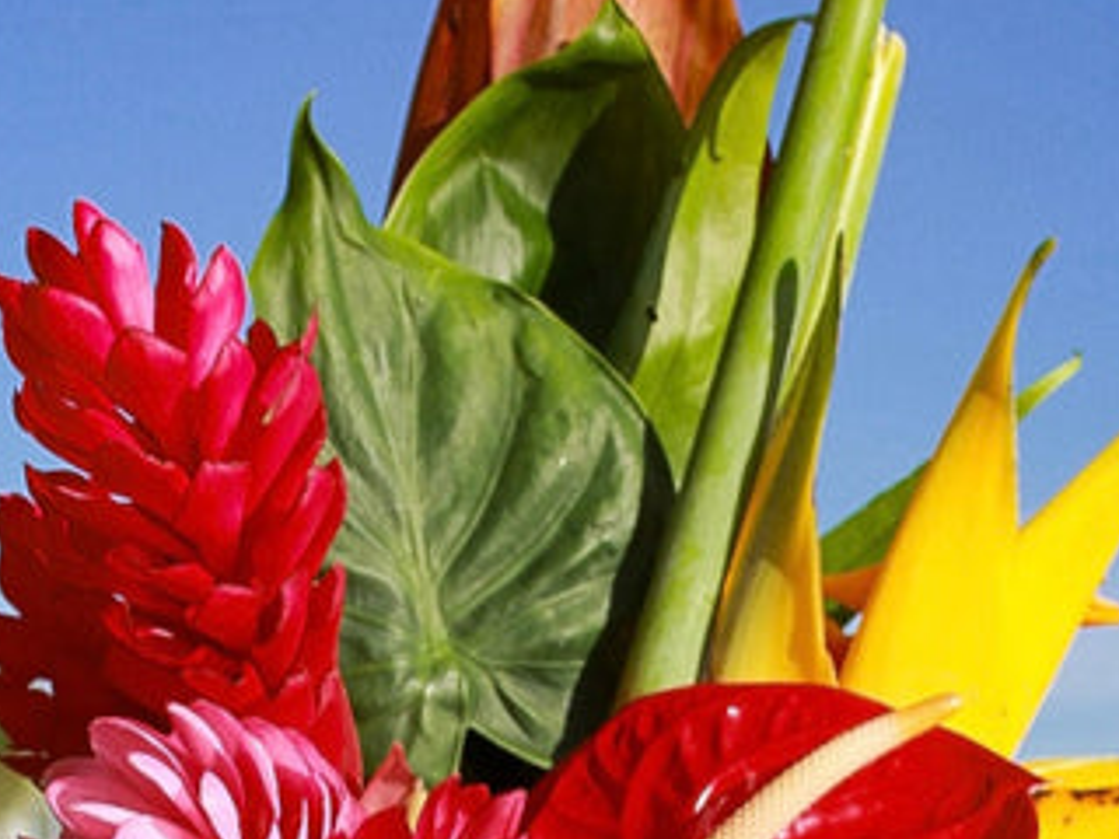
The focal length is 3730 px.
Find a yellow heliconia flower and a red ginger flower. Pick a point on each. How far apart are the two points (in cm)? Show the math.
Yellow heliconia flower: pixel (1001, 672), depth: about 99.4 cm
Red ginger flower: pixel (162, 505), depth: about 91.3 cm
Offset across the image: about 21.9 cm
Depth offset = 99.4 - 91.3 = 8.1 cm
Straight-line distance = sqrt(offset across the image^2 + depth offset^2) = sqrt(21.9^2 + 8.1^2) = 23.3 cm
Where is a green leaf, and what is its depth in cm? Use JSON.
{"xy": [463, 487], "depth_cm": 103.7}
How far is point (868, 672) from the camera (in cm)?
99.1
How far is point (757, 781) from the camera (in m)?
0.927
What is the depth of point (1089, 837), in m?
0.990
